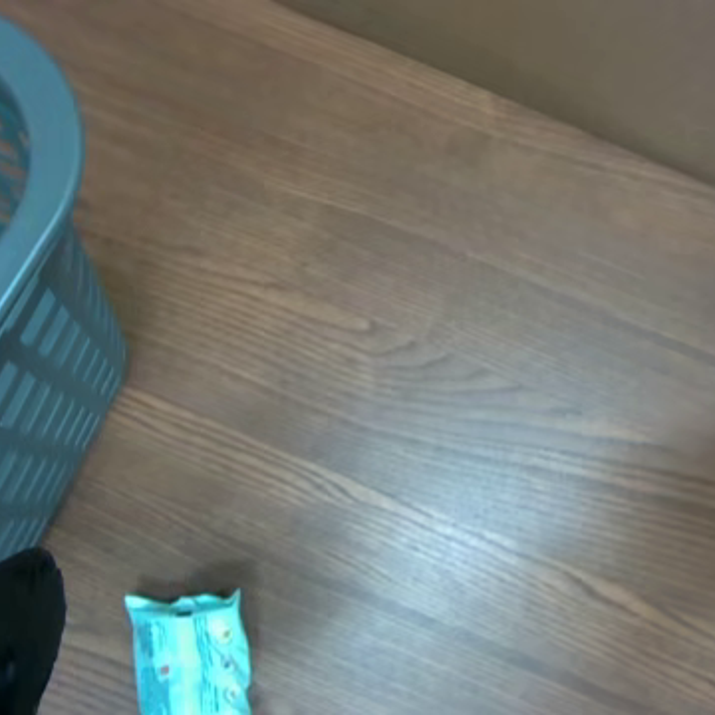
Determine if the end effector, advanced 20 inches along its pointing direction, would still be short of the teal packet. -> No.
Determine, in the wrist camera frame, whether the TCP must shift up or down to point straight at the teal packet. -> down
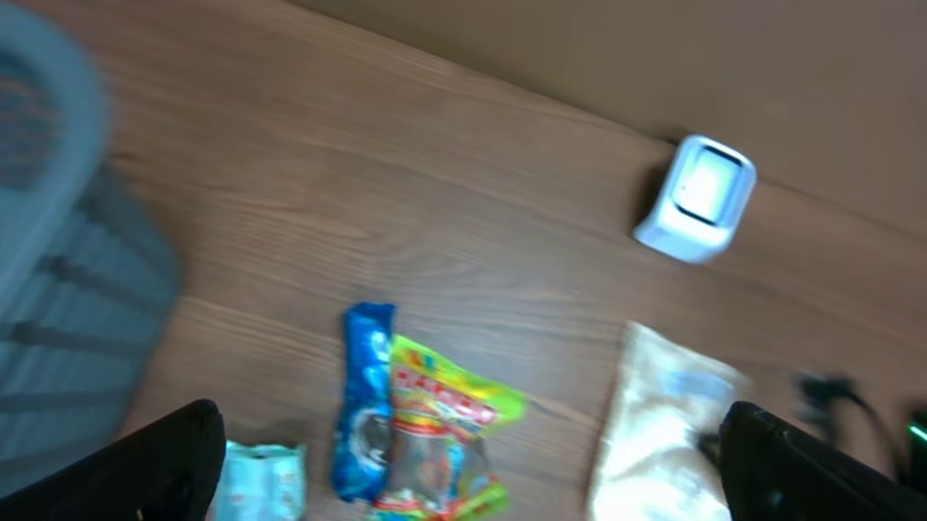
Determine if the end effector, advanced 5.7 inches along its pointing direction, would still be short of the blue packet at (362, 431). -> Yes.
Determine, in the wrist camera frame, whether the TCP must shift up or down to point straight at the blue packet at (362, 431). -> down
